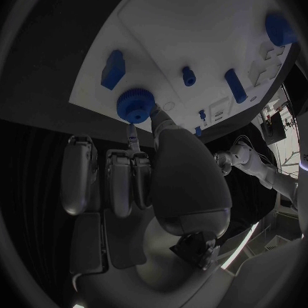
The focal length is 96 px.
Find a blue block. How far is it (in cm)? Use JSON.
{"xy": [113, 68], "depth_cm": 6.3}
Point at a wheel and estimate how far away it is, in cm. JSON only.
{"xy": [136, 104], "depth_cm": 12.7}
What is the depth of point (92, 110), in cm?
13.1
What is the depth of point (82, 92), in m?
0.098
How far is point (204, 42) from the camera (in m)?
0.064
